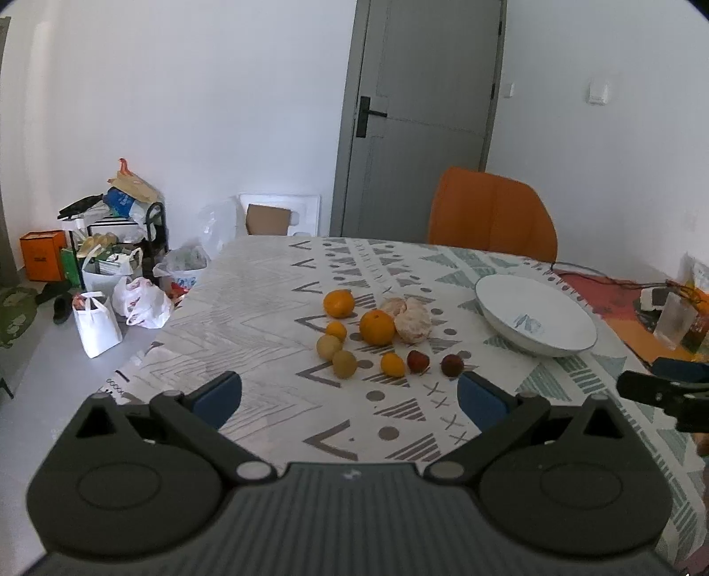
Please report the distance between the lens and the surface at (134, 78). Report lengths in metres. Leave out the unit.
1.235
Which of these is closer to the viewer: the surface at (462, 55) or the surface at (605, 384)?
surface at (605, 384)
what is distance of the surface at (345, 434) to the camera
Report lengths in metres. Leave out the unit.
0.261
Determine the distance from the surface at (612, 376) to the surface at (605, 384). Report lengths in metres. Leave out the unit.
0.030
